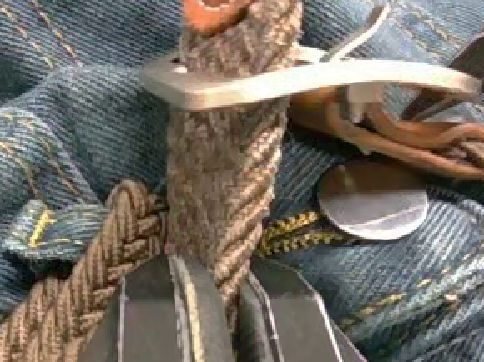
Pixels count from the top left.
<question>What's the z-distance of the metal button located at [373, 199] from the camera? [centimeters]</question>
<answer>10.5 centimeters</answer>
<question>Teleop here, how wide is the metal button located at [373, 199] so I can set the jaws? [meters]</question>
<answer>0.018 meters</answer>
